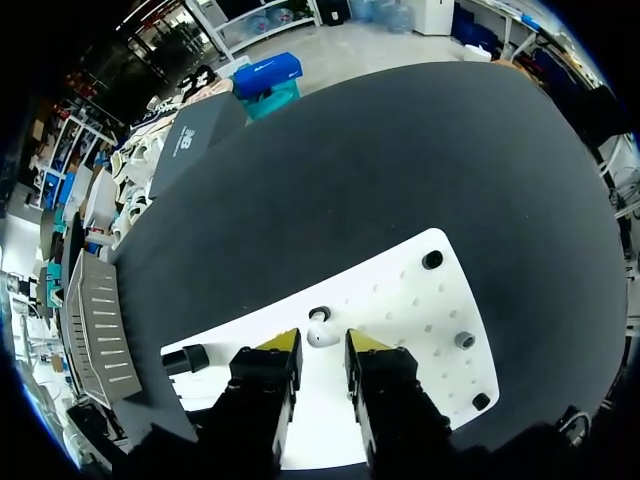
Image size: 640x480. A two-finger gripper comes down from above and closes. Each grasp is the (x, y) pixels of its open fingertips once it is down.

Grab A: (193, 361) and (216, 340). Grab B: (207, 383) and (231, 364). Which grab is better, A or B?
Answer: A

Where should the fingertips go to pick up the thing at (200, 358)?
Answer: [[197, 335], [216, 372]]

